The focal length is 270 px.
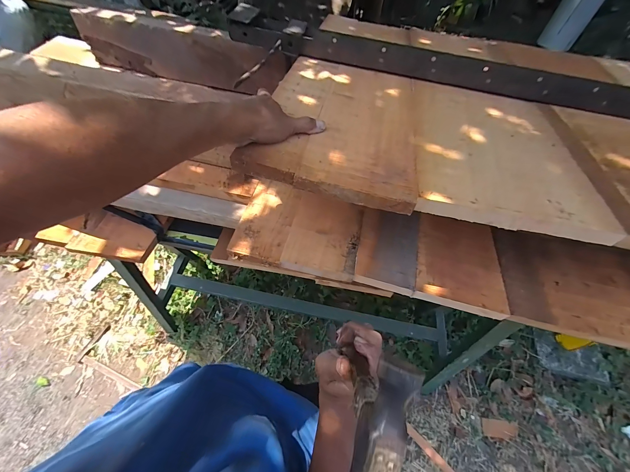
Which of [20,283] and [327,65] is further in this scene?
[20,283]

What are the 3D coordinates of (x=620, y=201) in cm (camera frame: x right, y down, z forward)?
(38.7, -4.4, 34.1)

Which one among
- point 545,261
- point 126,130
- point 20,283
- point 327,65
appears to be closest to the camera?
point 126,130

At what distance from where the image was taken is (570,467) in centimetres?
109.7

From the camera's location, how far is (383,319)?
1.28 m

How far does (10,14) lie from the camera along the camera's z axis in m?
1.48

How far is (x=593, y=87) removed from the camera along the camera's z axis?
1.683 feet

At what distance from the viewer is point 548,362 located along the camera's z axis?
129.0cm

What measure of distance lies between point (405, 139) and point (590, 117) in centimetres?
36.5

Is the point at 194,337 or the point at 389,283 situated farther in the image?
the point at 194,337

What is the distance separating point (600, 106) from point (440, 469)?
1.29 metres

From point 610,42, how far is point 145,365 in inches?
120.79

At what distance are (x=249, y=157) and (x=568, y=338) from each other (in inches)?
66.73

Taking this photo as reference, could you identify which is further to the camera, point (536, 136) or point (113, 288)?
point (113, 288)

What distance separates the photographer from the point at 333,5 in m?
2.20

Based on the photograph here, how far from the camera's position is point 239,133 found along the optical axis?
300 millimetres

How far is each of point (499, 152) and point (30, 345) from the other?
205.7cm

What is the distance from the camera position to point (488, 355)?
1.29m

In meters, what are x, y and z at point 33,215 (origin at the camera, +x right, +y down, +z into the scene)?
(-0.163, -0.012, 0.156)

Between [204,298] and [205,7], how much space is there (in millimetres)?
1697

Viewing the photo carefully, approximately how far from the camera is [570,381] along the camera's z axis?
49.71 inches

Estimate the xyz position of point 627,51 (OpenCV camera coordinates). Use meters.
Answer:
(1.783, -1.053, 1.536)

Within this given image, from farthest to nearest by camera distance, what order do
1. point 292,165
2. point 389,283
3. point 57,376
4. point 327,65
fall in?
point 57,376, point 327,65, point 389,283, point 292,165
